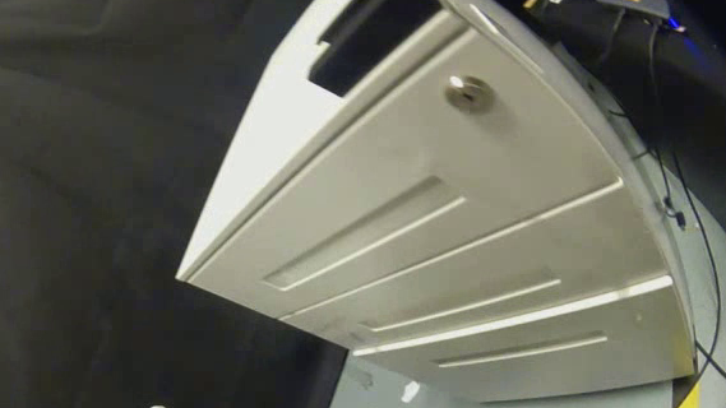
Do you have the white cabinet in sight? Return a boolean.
true
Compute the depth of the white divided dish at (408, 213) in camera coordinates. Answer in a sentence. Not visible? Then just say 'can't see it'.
can't see it
